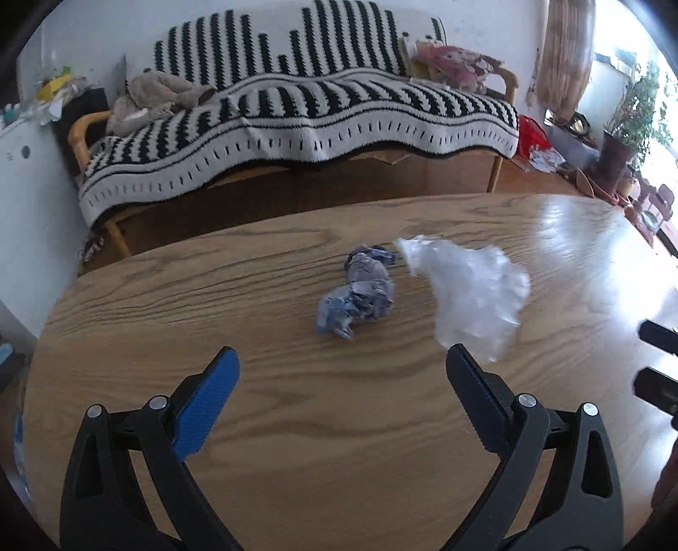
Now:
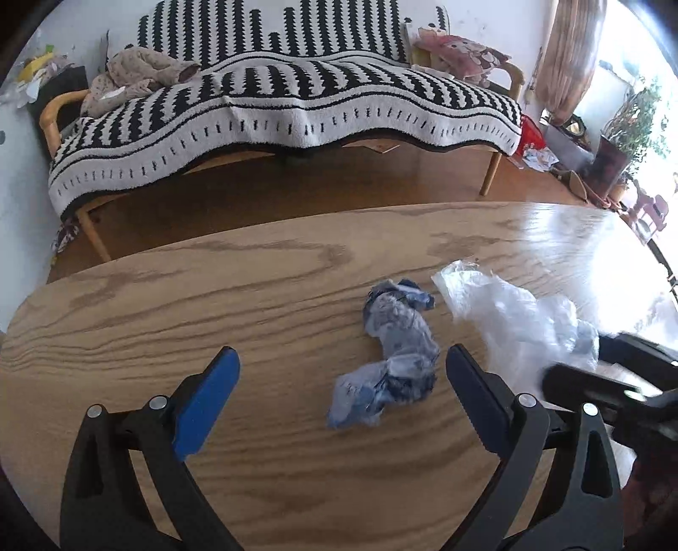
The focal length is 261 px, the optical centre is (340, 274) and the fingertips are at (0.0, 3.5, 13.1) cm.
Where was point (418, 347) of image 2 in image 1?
[377, 279]
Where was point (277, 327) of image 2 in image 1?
[282, 282]
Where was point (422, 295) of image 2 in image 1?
[386, 253]
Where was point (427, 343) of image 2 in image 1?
[383, 277]
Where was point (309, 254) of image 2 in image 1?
[312, 235]
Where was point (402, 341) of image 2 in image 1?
[366, 278]
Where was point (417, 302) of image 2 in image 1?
[382, 258]
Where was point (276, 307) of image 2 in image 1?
[281, 270]
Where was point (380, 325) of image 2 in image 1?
[354, 271]
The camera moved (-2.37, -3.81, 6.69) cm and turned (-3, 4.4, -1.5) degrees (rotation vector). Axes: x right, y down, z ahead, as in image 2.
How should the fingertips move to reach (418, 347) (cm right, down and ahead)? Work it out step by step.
Match in image 1: (377, 279)
Lens distortion: small
Without the rotation = (377, 279) rotated by (3, -4.4, 1.5) degrees = (357, 266)
Disparity in y = 266 - 347 = -81 px
Pixels from centre = 266 - 274 = -8 px
Depth = (focal length · move down - pixels from centre · move ahead) / disparity = (261 · (-3.81) - (-8) · 6.69) / (-81) = (-994.41 - (-53.52)) / (-81) = -940.89 / (-81) = 11.6 cm
Right of the camera ≈ 3.7 cm
Down from the camera ≈ 3.5 cm
From the fingertips = (right, down, depth) - fingertips = (3.7, 3.5, 11.6) - (0.0, 3.5, 13.1) = (3.7, 0.0, -1.5) cm
If I closed now, would that point be between the fingertips? maybe
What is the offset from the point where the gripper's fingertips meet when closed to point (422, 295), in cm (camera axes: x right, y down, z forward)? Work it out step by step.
Match in image 1: (386, 253)
Lens distortion: small
Without the rotation = (386, 253) rotated by (3, -4.4, 1.5) degrees = (366, 240)
Disparity in x = 366 - 422 = -56 px
Pixels from centre = 366 - 340 = 26 px
Depth = (focal length · move right - pixels from centre · move ahead) / disparity = (261 · (-2.37) - 26 · 6.69) / (-56) = (-618.57 - 173.94) / (-56) = -792.51 / (-56) = 14.2 cm
Right of the camera ≈ 4.7 cm
Down from the camera ≈ 1.2 cm
From the fingertips = (right, down, depth) - fingertips = (4.7, 1.2, 14.2) - (0.0, 3.5, 13.1) = (4.7, -2.3, 1.1) cm
If I closed now, would that point be between the fingertips? no
